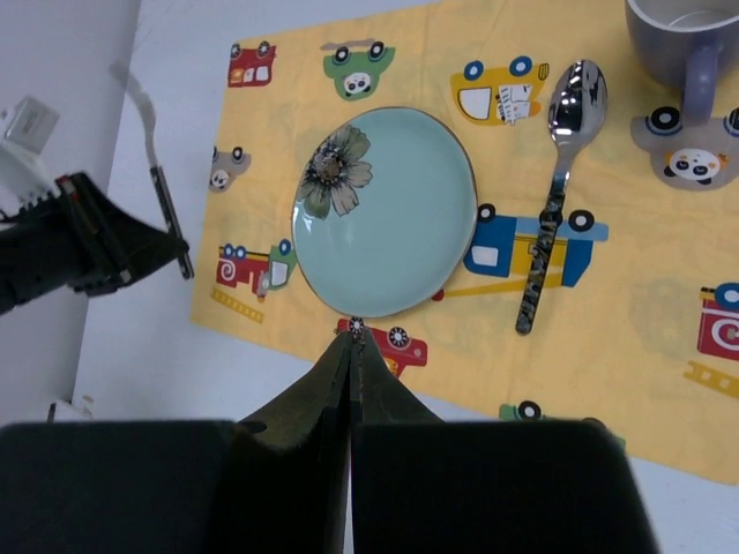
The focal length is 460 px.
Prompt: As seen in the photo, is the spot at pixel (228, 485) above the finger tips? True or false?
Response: False.

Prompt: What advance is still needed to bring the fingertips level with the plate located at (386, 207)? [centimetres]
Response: 25.3 cm.

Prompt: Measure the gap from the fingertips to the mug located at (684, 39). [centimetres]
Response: 25.1 cm.

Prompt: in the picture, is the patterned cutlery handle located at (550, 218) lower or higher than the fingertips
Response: Higher.

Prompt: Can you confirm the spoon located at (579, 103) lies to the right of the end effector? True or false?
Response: True.

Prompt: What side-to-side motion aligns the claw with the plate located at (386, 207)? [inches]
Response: 0.8 in to the right.

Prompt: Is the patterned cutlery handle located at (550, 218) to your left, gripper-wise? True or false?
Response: False.

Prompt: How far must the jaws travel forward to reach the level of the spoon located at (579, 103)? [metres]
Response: 0.237 m.

